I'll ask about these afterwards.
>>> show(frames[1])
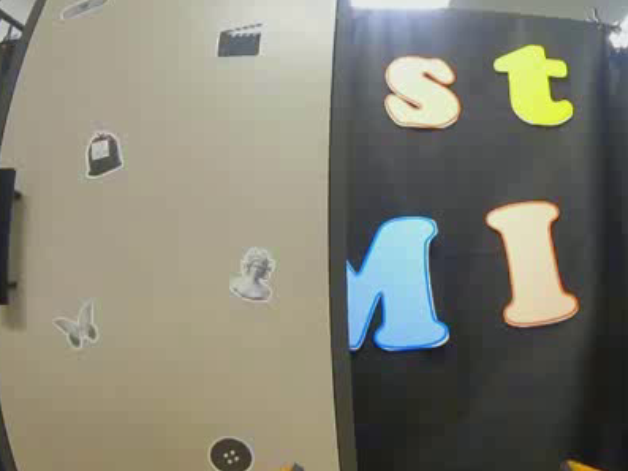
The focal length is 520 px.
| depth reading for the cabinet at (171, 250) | 44 cm |
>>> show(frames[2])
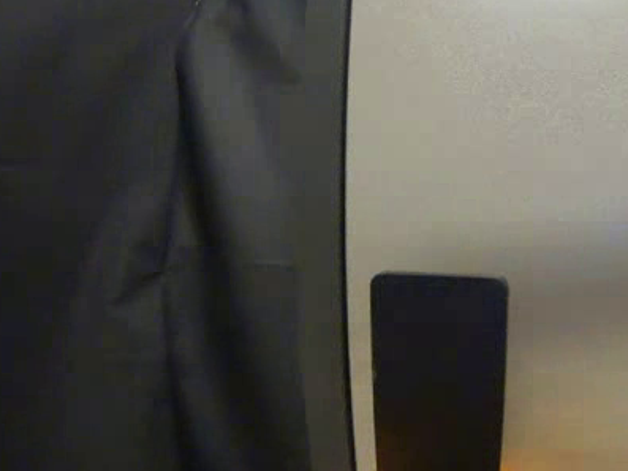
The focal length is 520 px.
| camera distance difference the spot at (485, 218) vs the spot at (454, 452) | 3 cm |
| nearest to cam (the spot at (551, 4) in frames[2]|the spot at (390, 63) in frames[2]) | the spot at (551, 4) in frames[2] |
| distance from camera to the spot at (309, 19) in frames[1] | 47 cm |
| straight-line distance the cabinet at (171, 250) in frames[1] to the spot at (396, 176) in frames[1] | 86 cm |
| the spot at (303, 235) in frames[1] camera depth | 44 cm |
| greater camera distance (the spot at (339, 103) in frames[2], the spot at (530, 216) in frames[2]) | the spot at (339, 103) in frames[2] |
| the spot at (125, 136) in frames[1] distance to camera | 46 cm |
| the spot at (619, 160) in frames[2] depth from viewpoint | 12 cm |
